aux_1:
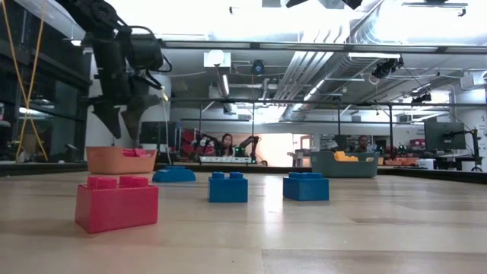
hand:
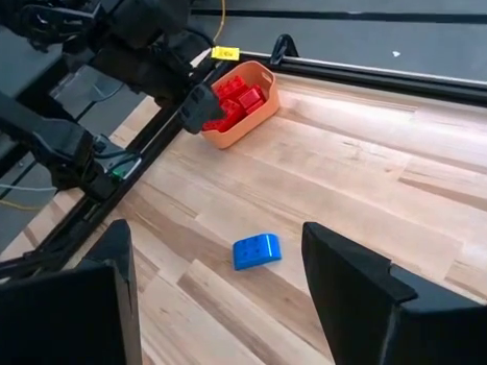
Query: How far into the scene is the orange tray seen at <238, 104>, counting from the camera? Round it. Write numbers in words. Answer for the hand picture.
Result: Twenty-two inches.
